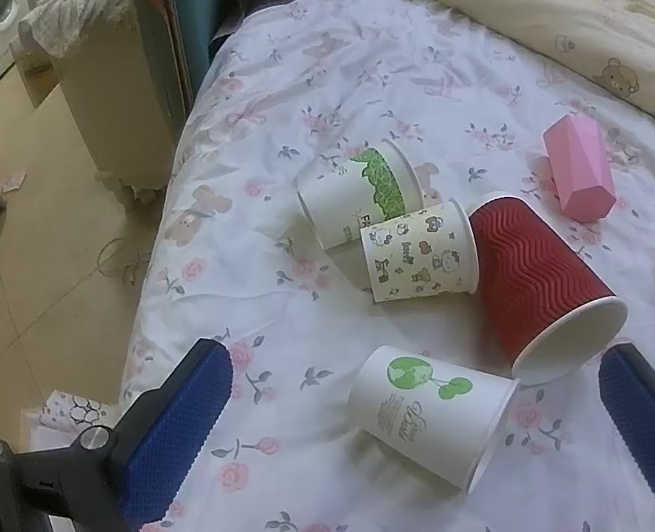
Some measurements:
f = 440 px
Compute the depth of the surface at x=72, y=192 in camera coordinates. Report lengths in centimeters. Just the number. 116
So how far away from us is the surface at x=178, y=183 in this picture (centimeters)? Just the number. 41
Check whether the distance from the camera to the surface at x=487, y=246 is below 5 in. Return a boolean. false
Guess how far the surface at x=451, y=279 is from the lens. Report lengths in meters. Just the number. 0.28
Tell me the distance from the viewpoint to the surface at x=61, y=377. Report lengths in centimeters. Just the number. 84
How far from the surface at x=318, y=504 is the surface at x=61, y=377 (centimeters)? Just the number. 87
